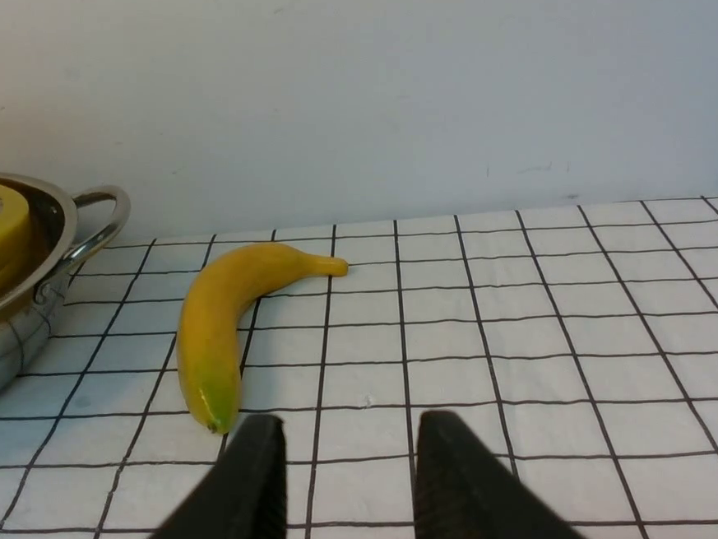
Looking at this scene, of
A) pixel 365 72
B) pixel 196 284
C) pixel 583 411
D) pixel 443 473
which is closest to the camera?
pixel 443 473

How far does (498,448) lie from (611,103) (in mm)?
282

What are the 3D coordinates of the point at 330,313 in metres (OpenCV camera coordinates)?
(-0.017, 0.027, 0.446)

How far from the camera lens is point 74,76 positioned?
511mm

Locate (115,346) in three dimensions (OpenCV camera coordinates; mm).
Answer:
(-144, 45, 435)

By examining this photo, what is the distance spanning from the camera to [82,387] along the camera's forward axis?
1.318 ft

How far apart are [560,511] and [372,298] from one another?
0.19m

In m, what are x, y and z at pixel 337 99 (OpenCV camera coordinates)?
(-0.015, -0.117, 0.514)

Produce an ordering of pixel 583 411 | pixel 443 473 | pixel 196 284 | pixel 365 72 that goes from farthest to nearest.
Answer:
pixel 365 72, pixel 196 284, pixel 583 411, pixel 443 473

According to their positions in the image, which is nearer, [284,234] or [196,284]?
[196,284]

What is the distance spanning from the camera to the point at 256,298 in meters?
0.46

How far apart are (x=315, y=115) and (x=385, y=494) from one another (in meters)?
0.29

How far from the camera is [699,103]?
0.51 meters

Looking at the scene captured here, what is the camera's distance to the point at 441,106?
1.691ft

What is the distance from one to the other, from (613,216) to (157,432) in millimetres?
340

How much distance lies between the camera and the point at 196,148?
1.764 ft

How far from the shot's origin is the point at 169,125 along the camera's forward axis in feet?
1.73

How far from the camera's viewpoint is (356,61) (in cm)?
50.0

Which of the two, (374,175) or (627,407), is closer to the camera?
(627,407)

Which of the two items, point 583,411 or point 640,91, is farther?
point 640,91

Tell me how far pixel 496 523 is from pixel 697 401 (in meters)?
0.31

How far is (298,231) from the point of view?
1.815ft
